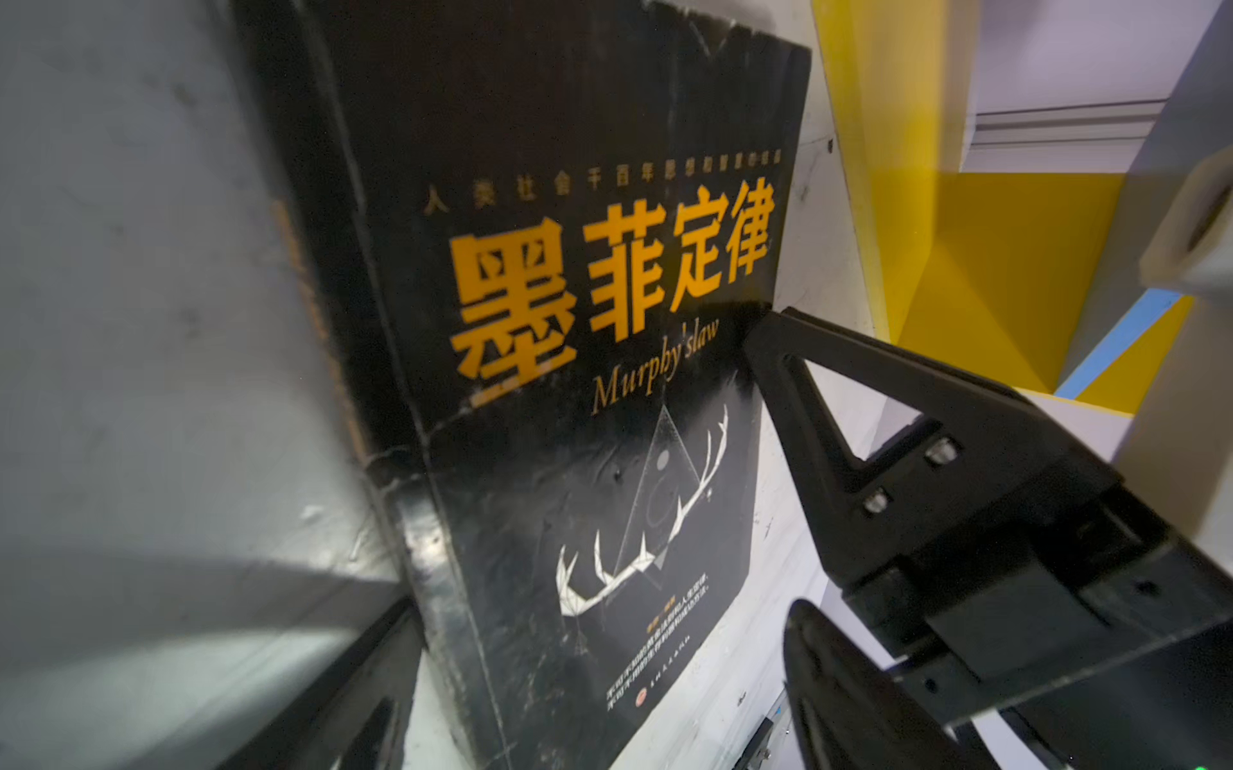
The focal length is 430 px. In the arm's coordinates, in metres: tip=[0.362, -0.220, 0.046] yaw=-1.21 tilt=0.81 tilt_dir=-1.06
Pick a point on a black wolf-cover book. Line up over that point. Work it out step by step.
Black wolf-cover book: at (537, 158)
Spot straight below the gripper: (541, 577)
Error right in the picture ≈ 0.002 m
Error up in the picture ≈ 0.087 m
Picture right, in the arm's axes = (cos(yaw), sin(yaw)) = (cos(-1.21), sin(-1.21)) = (0.353, -0.936)
Picture up, in the arm's axes = (-sin(yaw), cos(yaw)) = (0.936, 0.353)
Move = error right * picture right + error up * picture up = 0.002 * (0.353, -0.936) + 0.087 * (0.936, 0.353) = (0.082, 0.029) m
Target = tip + move = (0.362, -0.220) + (0.082, 0.029) = (0.444, -0.191) m
Length of the move = sqrt(0.082^2 + 0.029^2) = 0.087 m
Lined up already (within 0.02 m)? 0.087 >= 0.02, so no
